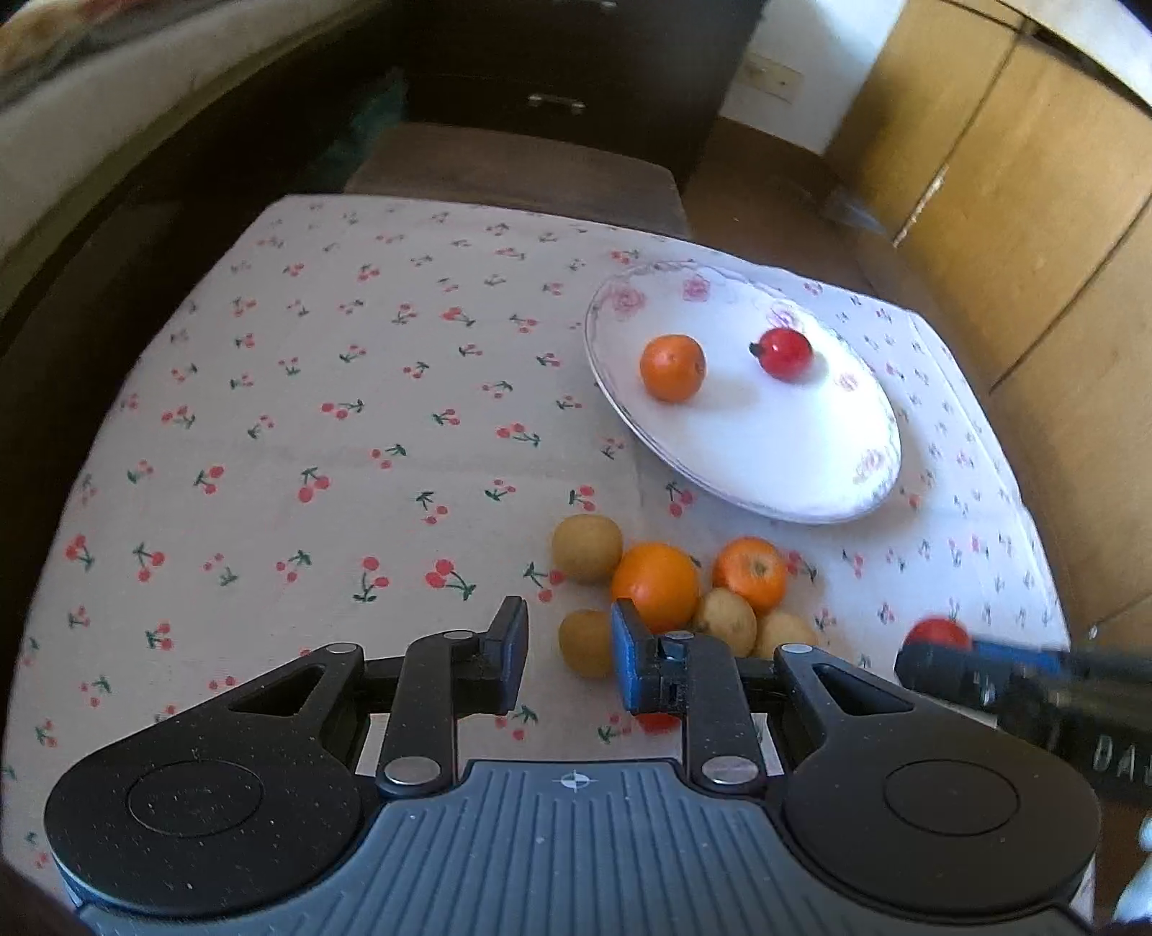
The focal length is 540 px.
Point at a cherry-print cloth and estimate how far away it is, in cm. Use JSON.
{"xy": [358, 433], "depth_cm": 22.4}
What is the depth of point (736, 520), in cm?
25.0
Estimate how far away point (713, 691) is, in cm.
8.0
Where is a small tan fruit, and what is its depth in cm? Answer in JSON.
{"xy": [585, 544], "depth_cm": 20.2}
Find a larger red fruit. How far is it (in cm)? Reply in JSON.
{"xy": [782, 352], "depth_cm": 29.2}
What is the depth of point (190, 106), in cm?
23.0
